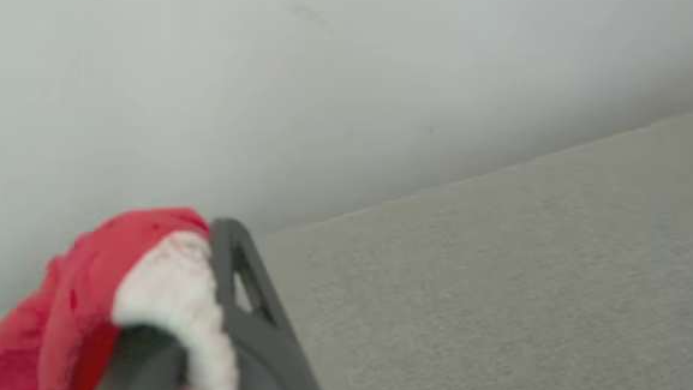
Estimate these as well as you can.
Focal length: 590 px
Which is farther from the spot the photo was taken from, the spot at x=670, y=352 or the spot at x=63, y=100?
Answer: The spot at x=63, y=100.
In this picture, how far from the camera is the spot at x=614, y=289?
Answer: Approximately 16.4 inches.
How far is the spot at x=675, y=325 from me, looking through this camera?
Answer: Approximately 15.7 inches.
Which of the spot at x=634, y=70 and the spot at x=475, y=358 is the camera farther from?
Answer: The spot at x=634, y=70.
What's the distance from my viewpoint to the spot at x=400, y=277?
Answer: Approximately 16.6 inches.
